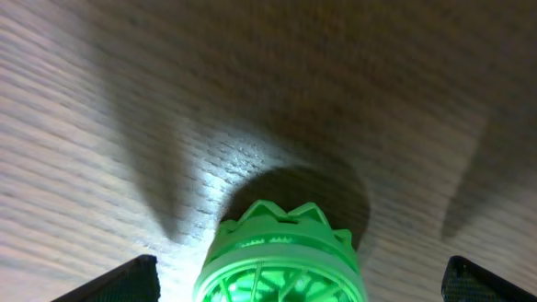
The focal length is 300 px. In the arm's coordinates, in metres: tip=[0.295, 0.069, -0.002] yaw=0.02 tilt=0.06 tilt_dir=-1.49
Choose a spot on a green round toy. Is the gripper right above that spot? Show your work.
Green round toy: pixel (279, 282)
Where the gripper would land: (293, 271)
Error right in the image ≈ -0.004 m
Error up in the image ≈ 0.010 m (measured parallel to the ground, though from here the point appears below the landing spot)
Image right, in the arm's axes = (cos(yaw), sin(yaw)) = (cos(0.02), sin(0.02)) = (1.000, 0.020)
Image up, in the arm's axes = (-sin(yaw), cos(yaw)) = (-0.020, 1.000)
Move = error right × image right + error up × image up = -0.004 × (1.000, 0.020) + 0.010 × (-0.020, 1.000) = (-0.004, 0.010) m
New position = tip + move = (0.295, 0.069) + (-0.004, 0.010) = (0.291, 0.079) m
Length of the move = √((-0.004)² + 0.010²) = 0.011 m
Lined up (within 0.02 m)? 0.011 < 0.02, so yes
